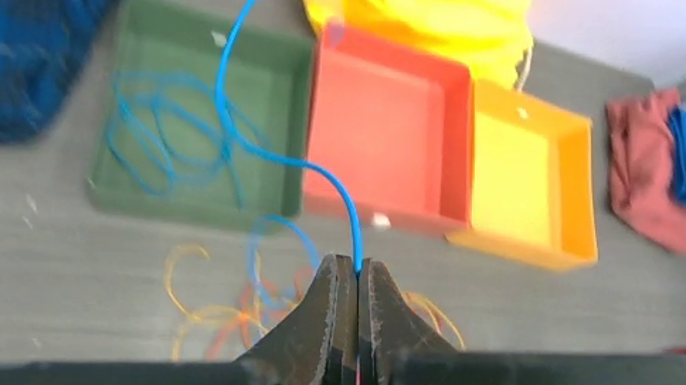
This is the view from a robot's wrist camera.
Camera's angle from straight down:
31°
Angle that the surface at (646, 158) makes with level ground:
51°
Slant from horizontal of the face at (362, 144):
5°
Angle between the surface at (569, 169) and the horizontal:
83°
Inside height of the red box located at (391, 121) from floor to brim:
5.8 centimeters
